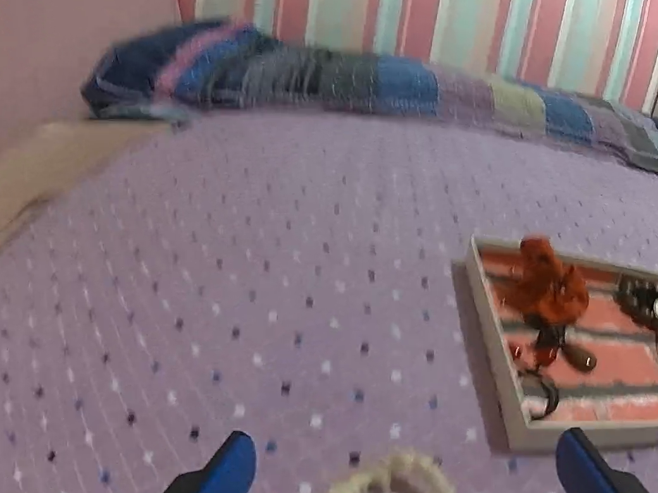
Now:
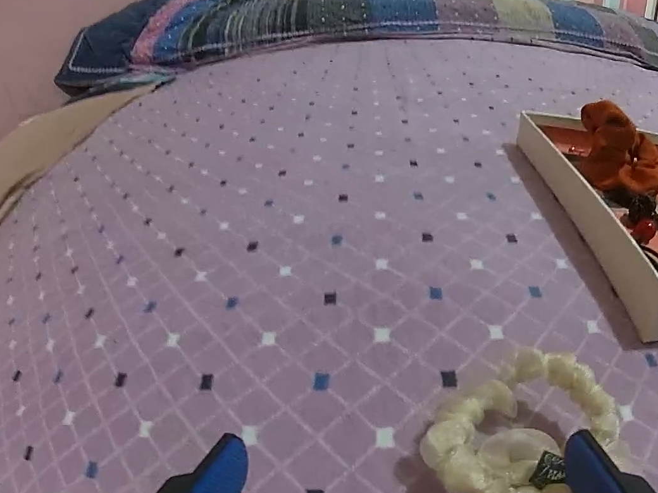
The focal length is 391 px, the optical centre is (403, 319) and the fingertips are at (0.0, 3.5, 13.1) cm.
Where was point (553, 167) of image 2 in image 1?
[480, 296]
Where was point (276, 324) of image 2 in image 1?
[246, 401]
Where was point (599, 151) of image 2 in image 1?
[527, 280]
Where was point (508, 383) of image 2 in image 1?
[387, 471]
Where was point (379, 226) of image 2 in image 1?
[332, 333]
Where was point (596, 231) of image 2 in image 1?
[496, 359]
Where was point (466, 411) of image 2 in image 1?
[357, 481]
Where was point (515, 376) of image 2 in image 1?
[391, 465]
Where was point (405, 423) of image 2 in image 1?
[319, 481]
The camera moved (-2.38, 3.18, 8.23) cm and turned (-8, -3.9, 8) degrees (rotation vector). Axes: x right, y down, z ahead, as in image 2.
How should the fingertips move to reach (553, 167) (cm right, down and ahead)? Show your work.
In image 1: (480, 296)
Lens distortion: too large to triangulate
Depth ≈ 26.1 cm
Right of the camera ≈ 11.2 cm
Down from the camera ≈ -11.4 cm
Offset = (right, down, depth) - fingertips = (11.2, -11.4, 26.1) - (0.0, 3.5, 13.1) = (11.2, -14.9, 13.0) cm
If I closed now, would that point be between the fingertips? no
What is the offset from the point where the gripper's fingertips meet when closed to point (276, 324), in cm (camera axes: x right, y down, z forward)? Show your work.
In image 1: (246, 401)
Lens distortion: too large to triangulate
Depth ≈ 18.4 cm
Right of the camera ≈ -6.2 cm
Down from the camera ≈ 0.2 cm
Offset = (right, down, depth) - fingertips = (-6.2, 0.2, 18.4) - (0.0, 3.5, 13.1) = (-6.2, -3.3, 5.3) cm
If I closed now, would that point be between the fingertips? no
